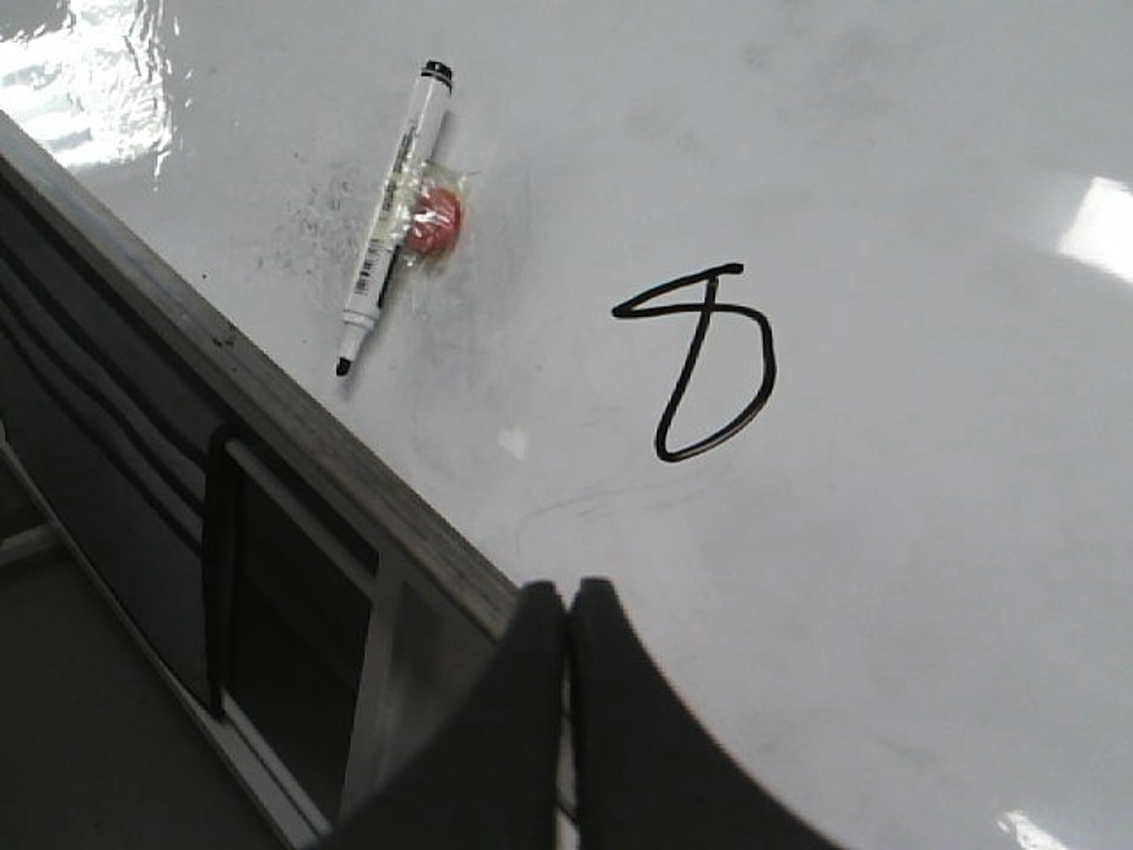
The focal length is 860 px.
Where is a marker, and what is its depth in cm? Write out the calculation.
Location: (434, 84)
Opposite edges: (343, 375), (441, 62)
Size in the image = sqrt((441 - 343)**2 + (375 - 62)**2) = 328 px
True size ~ 14.0 cm
Distance from the camera = focal length * true size / size in the image = 860 * 14.0 / 328 = 36.7 cm
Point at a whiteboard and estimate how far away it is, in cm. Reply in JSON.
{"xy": [878, 585], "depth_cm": 27.2}
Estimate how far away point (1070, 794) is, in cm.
24.0
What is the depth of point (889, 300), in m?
0.294
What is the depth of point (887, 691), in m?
0.264
